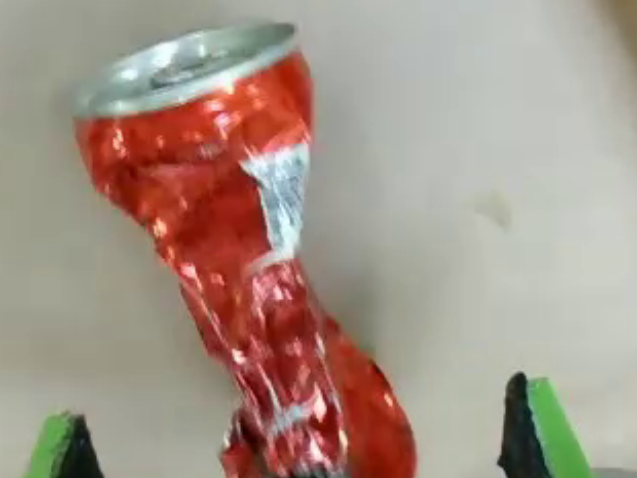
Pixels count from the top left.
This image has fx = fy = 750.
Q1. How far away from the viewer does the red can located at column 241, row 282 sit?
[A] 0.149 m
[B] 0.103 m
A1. [A]

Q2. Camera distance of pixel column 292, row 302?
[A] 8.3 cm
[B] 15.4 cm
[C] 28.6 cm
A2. [B]

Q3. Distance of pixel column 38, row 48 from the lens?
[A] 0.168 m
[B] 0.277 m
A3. [A]

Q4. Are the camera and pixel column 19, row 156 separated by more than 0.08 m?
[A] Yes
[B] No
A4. [A]

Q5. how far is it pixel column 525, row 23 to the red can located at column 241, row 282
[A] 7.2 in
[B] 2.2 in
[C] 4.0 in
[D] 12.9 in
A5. [C]

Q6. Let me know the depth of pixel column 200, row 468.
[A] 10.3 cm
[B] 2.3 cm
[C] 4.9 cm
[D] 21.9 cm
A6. [D]

